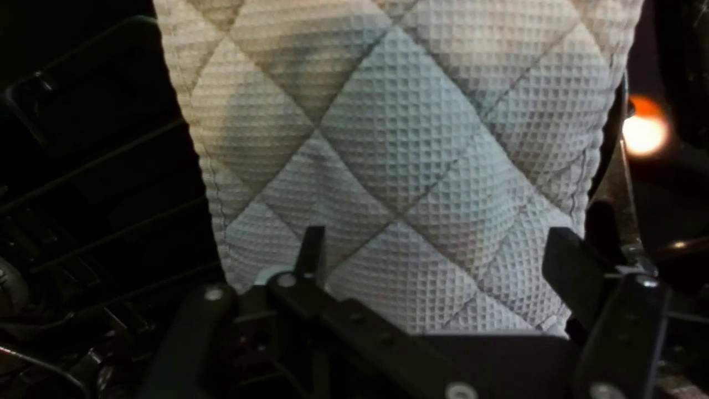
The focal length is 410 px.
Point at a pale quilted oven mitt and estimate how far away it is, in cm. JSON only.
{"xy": [396, 144], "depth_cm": 15.4}
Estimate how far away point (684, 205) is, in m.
0.32
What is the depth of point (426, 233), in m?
0.16
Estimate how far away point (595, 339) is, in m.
0.09
